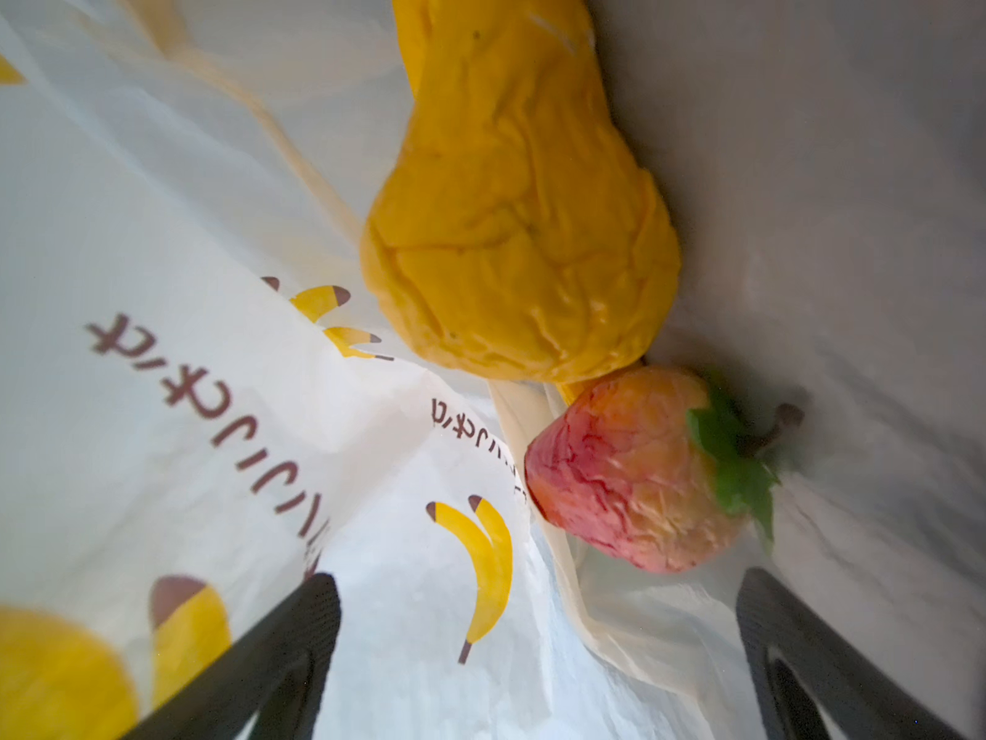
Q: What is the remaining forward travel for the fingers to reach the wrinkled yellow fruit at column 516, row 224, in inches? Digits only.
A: 0.4
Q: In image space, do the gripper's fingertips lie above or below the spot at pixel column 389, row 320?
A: below
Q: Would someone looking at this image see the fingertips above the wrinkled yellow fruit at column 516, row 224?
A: no
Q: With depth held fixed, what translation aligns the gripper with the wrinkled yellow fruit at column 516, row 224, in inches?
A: 0.1 left and 2.9 up
